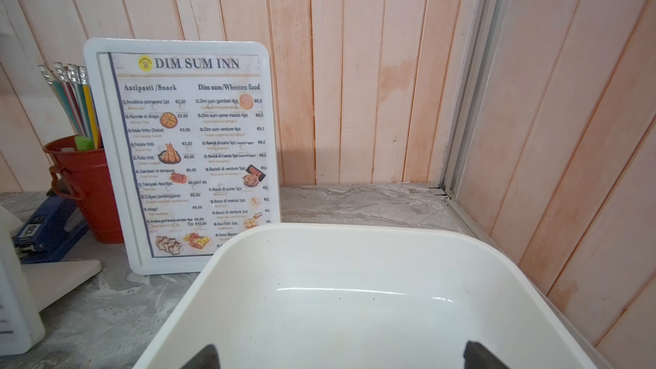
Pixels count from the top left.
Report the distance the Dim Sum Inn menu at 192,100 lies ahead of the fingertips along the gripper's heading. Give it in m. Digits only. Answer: 0.212
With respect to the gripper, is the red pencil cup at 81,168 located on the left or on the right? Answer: left
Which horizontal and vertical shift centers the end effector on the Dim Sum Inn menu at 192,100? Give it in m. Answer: left by 0.156, then up by 0.070
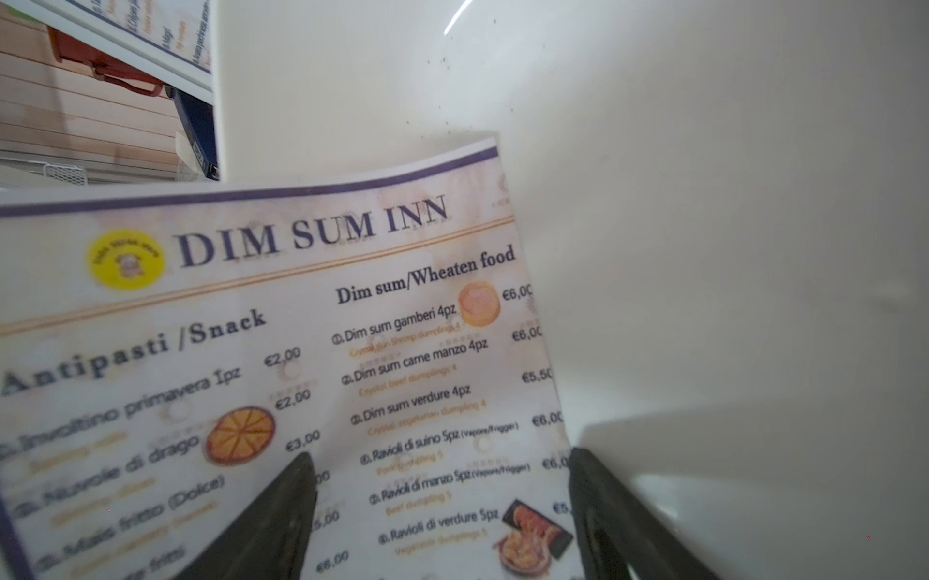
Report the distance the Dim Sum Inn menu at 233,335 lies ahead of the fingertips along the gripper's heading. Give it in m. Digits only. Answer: 0.013
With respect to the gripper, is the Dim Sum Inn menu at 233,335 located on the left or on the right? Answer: left
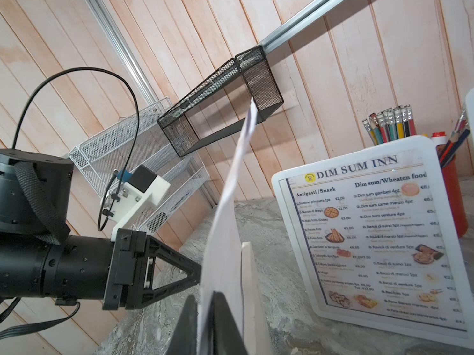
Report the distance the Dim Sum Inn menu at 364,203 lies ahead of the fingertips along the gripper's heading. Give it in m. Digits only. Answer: 0.153
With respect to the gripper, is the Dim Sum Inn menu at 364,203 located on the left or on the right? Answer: right
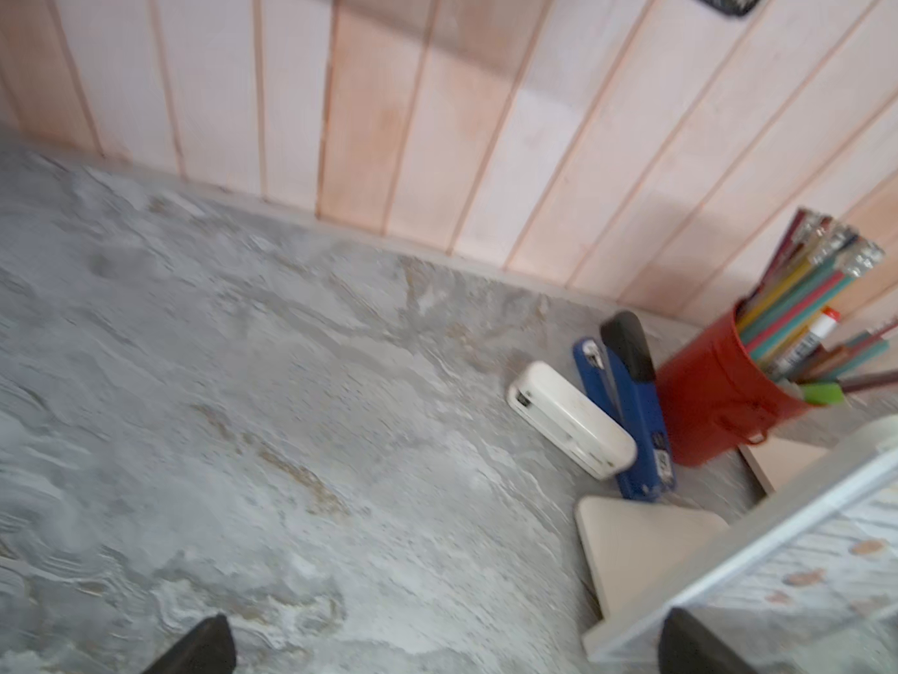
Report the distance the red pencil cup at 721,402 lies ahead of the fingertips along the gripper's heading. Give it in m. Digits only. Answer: 0.226
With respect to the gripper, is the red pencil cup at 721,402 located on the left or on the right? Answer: right
